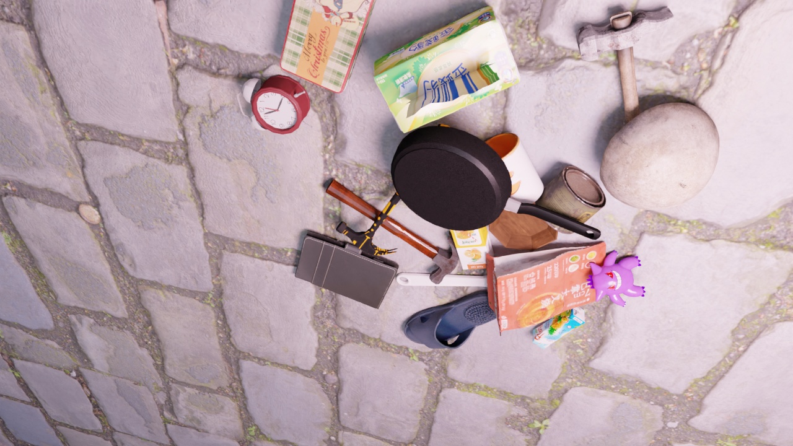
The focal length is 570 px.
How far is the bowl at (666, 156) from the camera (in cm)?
84.4
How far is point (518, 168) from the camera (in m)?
0.906
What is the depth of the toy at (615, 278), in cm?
105.5
